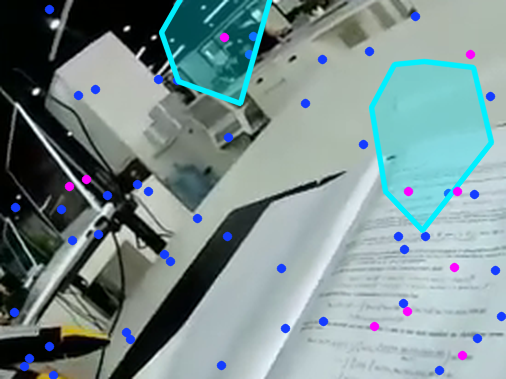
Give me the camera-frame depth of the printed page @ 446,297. Close to 17 cm.
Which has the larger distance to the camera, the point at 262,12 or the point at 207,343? It's the point at 262,12.
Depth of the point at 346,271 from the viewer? 24 cm from the camera.
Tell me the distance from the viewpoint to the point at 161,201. The depth is 215 cm.
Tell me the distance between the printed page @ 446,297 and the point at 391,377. It comes to 5 cm.
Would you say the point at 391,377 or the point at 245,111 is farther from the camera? The point at 245,111 is further away.
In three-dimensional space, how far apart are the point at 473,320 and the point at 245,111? Close to 328 cm.
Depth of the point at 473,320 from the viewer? Its depth is about 15 cm.
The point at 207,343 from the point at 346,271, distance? Best guess: 14 cm.
